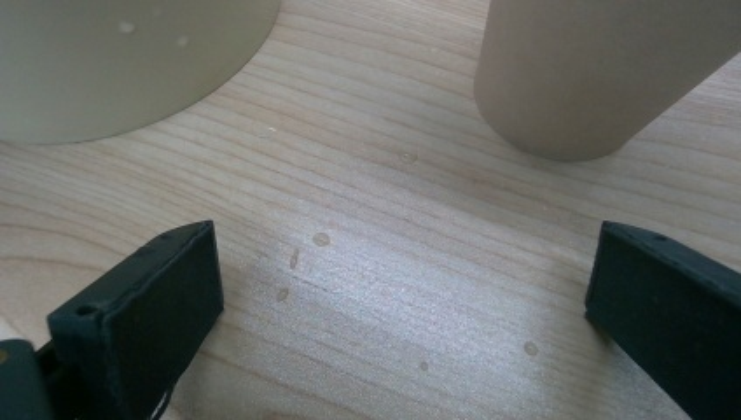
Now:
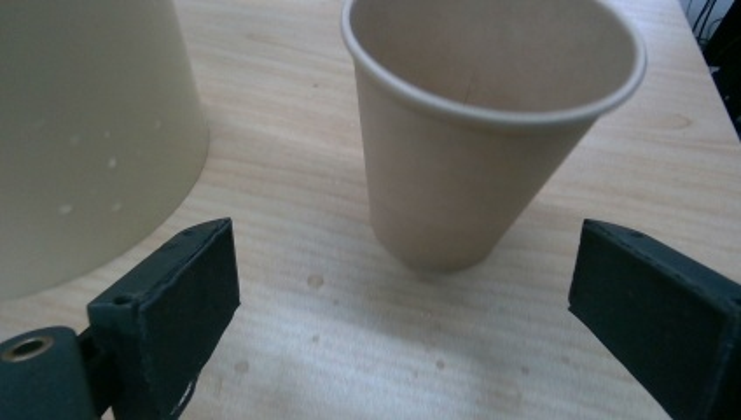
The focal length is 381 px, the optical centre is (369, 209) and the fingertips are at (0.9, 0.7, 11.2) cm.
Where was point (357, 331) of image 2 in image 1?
[457, 215]
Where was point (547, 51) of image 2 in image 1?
out of view
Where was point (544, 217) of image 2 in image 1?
[699, 111]
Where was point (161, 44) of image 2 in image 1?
out of view
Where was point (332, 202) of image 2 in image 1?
[428, 71]
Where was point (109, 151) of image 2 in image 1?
out of view
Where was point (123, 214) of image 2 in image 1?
[191, 52]
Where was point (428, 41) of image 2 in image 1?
out of view
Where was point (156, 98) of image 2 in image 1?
out of view
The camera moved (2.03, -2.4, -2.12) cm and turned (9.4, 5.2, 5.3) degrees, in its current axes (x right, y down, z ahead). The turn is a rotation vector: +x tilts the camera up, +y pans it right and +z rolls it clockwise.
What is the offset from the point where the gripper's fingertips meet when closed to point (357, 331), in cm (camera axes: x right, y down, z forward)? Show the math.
Match in image 1: (457, 215)
Lens distortion: small
Without the rotation = (457, 215) rotated by (-9.4, -5.2, -5.3) degrees = (425, 271)
Parallax in x = 425 - 357 = 68 px
Pixels from centre = 425 - 369 = 56 px
Depth = (focal length * move right - pixels from centre * move ahead) / parallax = (381 * 2.03 - 56 * (-2.12)) / 68 = (773.43 - (-118.72)) / 68 = 892.15 / 68 = 13.1 cm
Right of the camera = (x - centre x) * depth / focal length = (357 - 369) * 13.1 / 381 = -0.4 cm
Down from the camera = (y - centre y) * depth / focal length = (331 - 209) * 13.1 / 381 = 4.2 cm
Offset = (right, down, depth) - fingertips = (-0.4, 4.2, 13.1) - (0.9, 0.7, 11.2) = (-1.3, 3.5, 1.9) cm
If I closed now, would that point be between the fingertips? no
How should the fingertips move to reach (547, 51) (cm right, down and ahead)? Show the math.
Match in image 1: out of view, so can't triangulate
Depth by eye ~ 11.8 cm
Right of the camera = (x - centre x) * depth / focal length = (547 - 369) * 11.8 / 381 = 5.5 cm
Down from the camera = (y - centre y) * depth / focal length = (51 - 209) * 11.8 / 381 = -4.9 cm
Offset = (right, down, depth) - fingertips = (5.5, -4.9, 11.8) - (0.9, 0.7, 11.2) = (4.6, -5.6, 0.6) cm
If I closed now, would that point be between the fingertips? no
